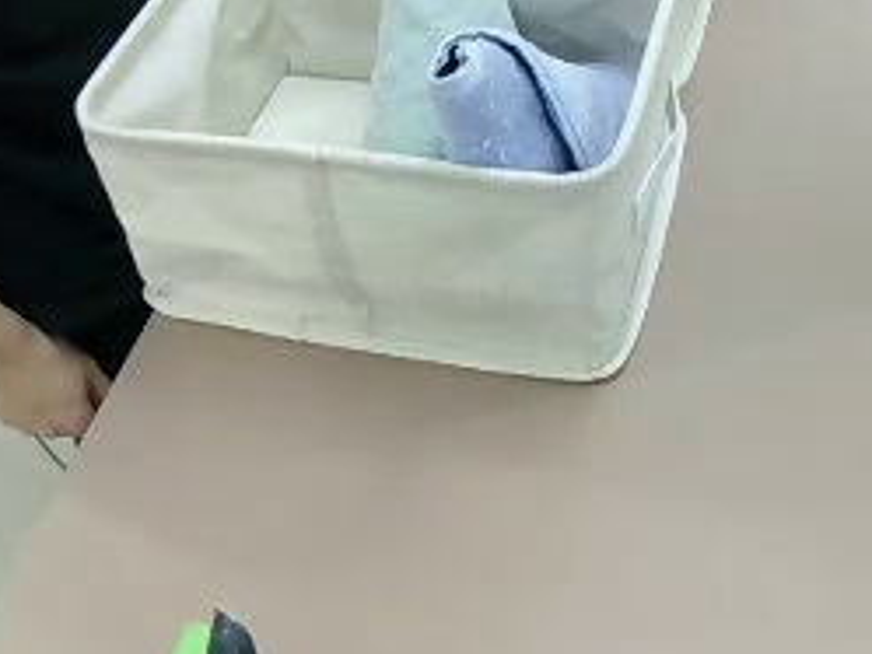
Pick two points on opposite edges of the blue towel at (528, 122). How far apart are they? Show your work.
Real size ≈ 5.7 cm
Opposite edges: (524, 170), (535, 48)
Size in the image = √((535 - 524)² + (170 - 48)²) = 122 px
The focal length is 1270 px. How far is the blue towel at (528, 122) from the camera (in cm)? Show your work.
Distance from the camera = focal length × real size / size in the image = 1270 × 5.7 / 122 = 59.3 cm
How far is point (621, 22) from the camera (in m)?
0.732
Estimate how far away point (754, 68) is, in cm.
80.0
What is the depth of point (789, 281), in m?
0.677
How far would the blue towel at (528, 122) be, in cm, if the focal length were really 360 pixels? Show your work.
Distance from the camera = focal length × real size / size in the image = 360 × 5.7 / 122 = 16.8 cm
